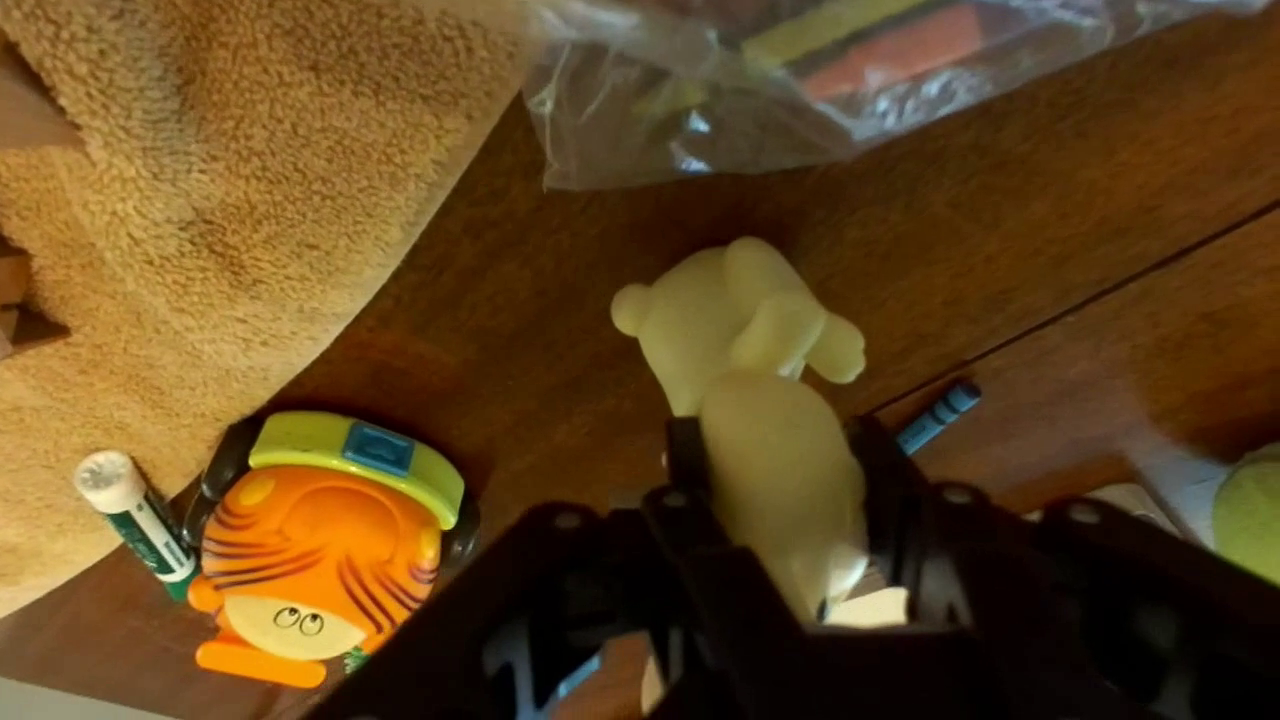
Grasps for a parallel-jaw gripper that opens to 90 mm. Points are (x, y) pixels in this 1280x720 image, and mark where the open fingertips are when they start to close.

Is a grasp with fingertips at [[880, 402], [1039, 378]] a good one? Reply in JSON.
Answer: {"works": false, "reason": "slips"}

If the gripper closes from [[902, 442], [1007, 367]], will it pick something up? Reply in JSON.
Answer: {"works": true}

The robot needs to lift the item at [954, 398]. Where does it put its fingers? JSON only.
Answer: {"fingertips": [[903, 382], [981, 422]]}

